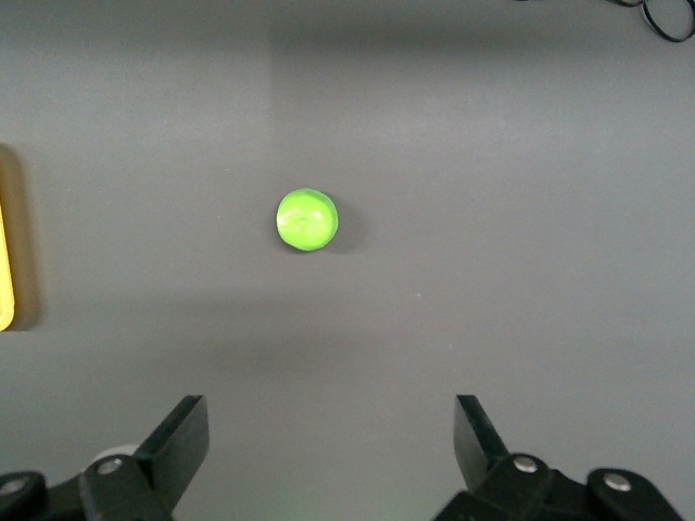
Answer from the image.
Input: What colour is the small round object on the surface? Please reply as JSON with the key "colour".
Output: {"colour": "bright green"}
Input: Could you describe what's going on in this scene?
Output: A camera looks down on a plain grey surface with a small round green object resting on it. Two black gripper fingers reach in from the bottom, held wide apart. Part of a yellow object shows at the left edge, and a thin black cable curls in the top right corner.
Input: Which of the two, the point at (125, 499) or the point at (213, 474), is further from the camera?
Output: The point at (213, 474)
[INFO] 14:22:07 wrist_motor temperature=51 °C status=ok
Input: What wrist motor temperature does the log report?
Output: 51 °C
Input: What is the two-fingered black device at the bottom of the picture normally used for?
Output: It is a gripper, normally used for grasping and moving objects.
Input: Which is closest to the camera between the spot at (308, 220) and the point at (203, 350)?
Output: The spot at (308, 220)
